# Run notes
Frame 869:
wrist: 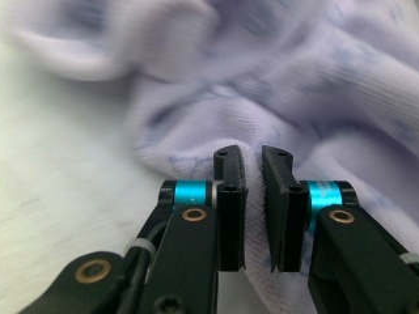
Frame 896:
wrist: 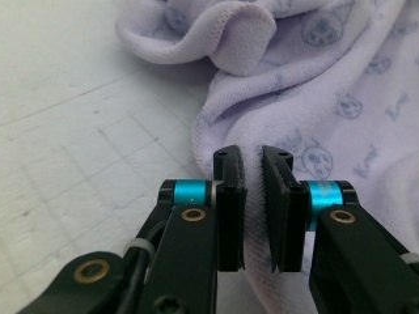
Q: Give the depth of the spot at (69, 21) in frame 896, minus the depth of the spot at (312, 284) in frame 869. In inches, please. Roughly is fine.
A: 6 inches
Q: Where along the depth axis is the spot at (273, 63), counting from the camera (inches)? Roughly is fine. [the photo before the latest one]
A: 5 inches
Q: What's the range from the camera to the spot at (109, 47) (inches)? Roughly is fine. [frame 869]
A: 5 inches
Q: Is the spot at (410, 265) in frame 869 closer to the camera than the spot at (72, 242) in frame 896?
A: Yes
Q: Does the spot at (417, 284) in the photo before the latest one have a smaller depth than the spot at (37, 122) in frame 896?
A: Yes
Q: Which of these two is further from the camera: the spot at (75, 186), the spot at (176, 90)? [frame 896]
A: The spot at (176, 90)
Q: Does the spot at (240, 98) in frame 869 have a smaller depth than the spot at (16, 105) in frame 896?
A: Yes
